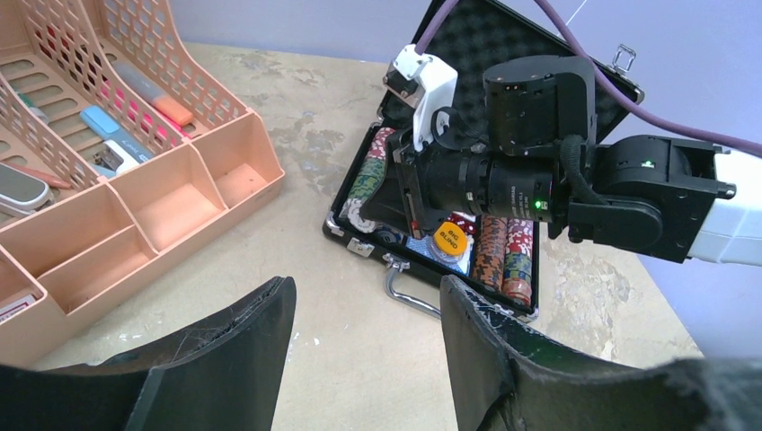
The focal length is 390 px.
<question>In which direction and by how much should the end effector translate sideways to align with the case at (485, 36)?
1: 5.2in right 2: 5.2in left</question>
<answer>1: 5.2in right</answer>
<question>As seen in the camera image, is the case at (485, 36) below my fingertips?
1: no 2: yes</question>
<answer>1: no</answer>
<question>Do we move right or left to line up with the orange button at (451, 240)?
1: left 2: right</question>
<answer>2: right</answer>
